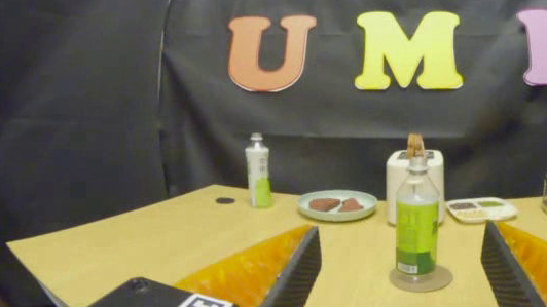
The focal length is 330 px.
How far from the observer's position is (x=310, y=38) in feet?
3.344

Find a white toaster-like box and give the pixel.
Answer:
[435,178]

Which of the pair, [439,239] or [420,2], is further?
[420,2]

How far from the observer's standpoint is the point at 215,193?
3.214 ft

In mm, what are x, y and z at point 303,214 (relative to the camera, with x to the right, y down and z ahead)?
(65, 168, 797)

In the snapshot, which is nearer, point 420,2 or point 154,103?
point 420,2

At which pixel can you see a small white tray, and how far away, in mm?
[481, 209], 638 mm

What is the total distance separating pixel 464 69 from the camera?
2.766 feet

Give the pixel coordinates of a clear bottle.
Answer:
(416, 223)

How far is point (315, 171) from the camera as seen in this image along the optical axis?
1.030 metres

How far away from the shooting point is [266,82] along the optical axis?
1.071 m

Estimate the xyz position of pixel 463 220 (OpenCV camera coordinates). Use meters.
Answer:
(0.382, 0.179, 0.609)

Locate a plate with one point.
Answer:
(337, 205)

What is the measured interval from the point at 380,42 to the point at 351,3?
188 mm

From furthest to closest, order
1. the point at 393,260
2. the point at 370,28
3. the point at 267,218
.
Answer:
1. the point at 370,28
2. the point at 267,218
3. the point at 393,260

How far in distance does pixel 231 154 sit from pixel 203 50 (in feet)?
1.371

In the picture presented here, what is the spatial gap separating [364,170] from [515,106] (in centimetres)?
52.6

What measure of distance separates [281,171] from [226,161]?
0.650 feet

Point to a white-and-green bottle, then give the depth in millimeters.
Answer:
(257, 170), 838 millimeters

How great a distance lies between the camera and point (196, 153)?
116.4 cm

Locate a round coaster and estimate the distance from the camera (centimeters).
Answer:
(422, 283), 41.0 centimeters

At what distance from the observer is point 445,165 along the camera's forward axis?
0.899 metres

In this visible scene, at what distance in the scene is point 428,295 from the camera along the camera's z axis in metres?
0.378
